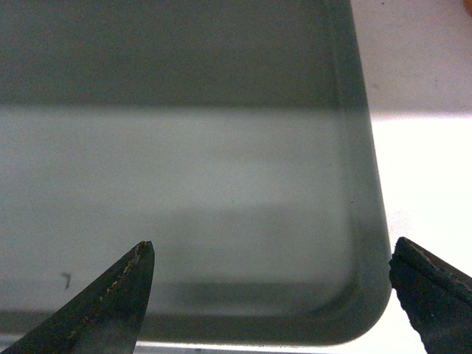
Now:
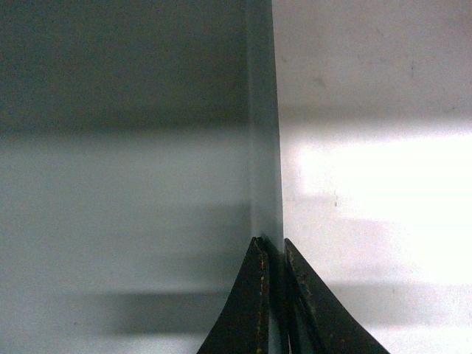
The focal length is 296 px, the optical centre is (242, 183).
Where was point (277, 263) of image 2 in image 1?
on the gripper
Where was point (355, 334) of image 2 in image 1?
on the gripper
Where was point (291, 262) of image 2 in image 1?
on the gripper
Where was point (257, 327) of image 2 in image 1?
on the gripper
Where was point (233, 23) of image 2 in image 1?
[307, 72]
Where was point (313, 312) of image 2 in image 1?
on the gripper
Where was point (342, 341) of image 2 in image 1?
on the gripper
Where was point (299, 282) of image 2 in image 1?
on the gripper
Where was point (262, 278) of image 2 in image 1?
on the gripper
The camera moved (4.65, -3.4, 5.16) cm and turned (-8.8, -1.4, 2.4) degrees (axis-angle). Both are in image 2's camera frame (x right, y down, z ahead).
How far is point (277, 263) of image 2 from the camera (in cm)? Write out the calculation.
Same point in image 1: it moves with the camera, so can't triangulate
Depth by eye ≈ 9.1 cm
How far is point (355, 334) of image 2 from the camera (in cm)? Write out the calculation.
Same point in image 1: it moves with the camera, so can't triangulate
Depth by eye ≈ 6.3 cm
